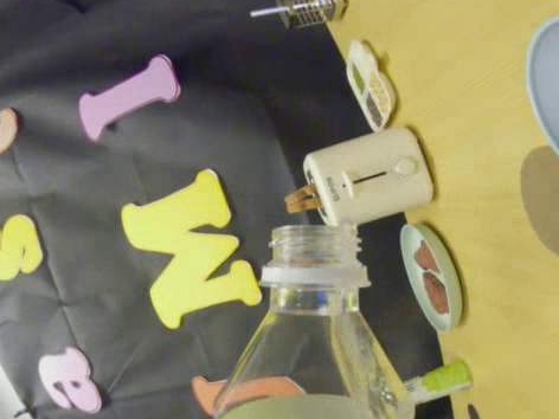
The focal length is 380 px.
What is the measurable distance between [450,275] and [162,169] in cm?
70.0

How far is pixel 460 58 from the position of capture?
0.387 metres

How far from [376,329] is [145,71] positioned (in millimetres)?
954

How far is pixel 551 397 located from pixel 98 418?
4.032 feet

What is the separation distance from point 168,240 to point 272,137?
37.7 centimetres

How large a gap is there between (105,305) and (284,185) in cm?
60.8

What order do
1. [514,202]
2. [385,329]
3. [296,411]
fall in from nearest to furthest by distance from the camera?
1. [296,411]
2. [514,202]
3. [385,329]

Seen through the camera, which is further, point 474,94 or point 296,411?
point 474,94

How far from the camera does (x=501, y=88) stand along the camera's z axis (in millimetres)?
333

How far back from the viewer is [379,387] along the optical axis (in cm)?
9.3

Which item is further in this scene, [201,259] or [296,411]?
[201,259]

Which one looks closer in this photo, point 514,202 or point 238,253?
point 514,202

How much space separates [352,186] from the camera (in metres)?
0.529

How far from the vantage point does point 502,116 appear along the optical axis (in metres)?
0.352

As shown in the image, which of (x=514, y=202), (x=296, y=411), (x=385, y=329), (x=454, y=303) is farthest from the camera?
(x=385, y=329)

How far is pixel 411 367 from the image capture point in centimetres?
81.4

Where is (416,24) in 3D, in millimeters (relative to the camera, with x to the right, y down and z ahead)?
(175, -308, 446)

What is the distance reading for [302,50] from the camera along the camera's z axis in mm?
855

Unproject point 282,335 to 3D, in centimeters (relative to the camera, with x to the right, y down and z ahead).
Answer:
(0.0, 4.0, 10.0)

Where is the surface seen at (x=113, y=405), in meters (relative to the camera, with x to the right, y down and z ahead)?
(-0.536, 0.651, 0.943)

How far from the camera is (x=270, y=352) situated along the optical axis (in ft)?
0.325

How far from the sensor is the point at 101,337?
0.947 m

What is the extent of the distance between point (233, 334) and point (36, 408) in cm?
89.2
